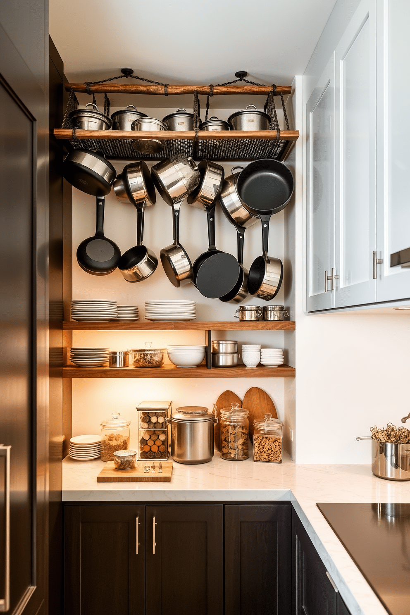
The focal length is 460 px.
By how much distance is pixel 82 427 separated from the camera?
8.02ft

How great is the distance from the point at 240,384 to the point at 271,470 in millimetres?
543

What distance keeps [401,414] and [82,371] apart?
4.88ft

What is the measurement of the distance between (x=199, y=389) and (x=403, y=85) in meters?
1.74

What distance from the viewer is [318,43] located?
194cm

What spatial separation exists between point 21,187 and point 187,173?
1100 millimetres

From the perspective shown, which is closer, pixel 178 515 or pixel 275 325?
pixel 178 515

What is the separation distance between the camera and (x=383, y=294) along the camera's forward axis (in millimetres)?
1234

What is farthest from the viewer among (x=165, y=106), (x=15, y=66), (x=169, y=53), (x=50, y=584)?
(x=165, y=106)

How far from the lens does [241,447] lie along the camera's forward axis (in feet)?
7.09

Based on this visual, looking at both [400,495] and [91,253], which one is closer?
[400,495]

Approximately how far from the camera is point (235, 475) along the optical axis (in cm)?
196

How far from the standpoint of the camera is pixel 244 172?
2193 mm

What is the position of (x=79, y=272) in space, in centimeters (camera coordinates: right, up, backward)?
(-67, 18, -245)

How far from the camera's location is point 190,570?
1.81 metres

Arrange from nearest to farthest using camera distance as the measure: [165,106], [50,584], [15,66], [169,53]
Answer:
[15,66], [50,584], [169,53], [165,106]

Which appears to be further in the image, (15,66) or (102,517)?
(102,517)

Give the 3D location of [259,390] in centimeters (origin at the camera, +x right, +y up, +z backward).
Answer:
(29, -44, -244)

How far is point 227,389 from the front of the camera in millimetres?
2461

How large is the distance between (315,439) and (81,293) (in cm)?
140

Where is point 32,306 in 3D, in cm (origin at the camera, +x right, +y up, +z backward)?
(-50, 0, -131)

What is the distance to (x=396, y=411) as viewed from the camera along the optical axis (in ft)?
6.93

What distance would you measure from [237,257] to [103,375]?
0.92 meters
